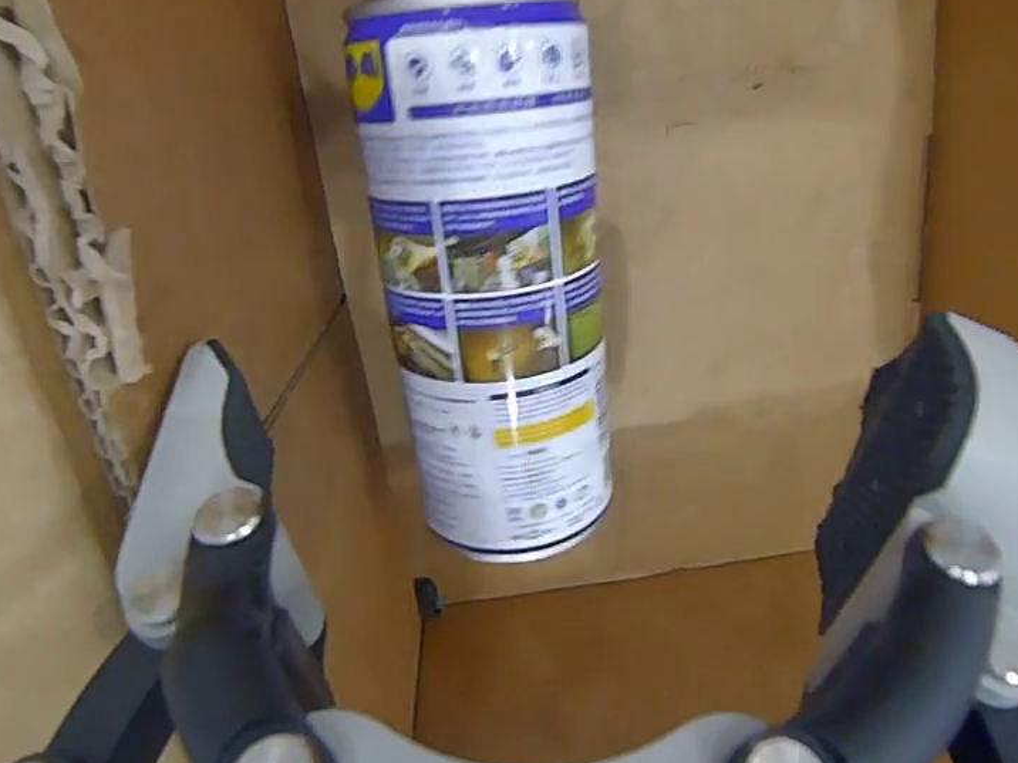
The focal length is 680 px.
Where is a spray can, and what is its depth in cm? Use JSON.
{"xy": [467, 57], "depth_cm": 15.1}
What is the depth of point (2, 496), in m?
0.086
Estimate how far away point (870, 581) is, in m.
0.080
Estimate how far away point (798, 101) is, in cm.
23.5
